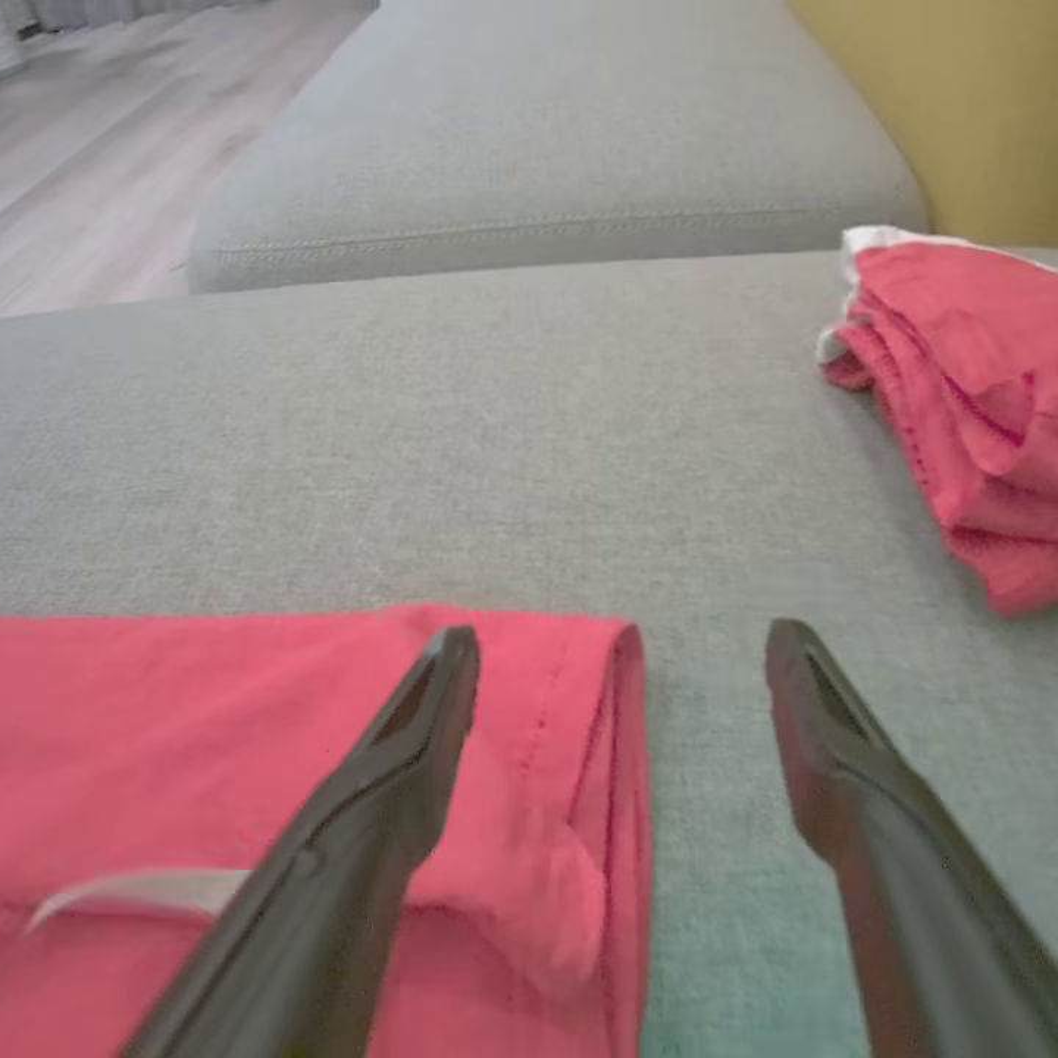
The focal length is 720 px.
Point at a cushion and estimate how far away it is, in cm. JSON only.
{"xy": [516, 130], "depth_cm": 52.5}
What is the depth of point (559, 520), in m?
0.223
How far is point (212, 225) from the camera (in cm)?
51.4
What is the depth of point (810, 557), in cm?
21.1
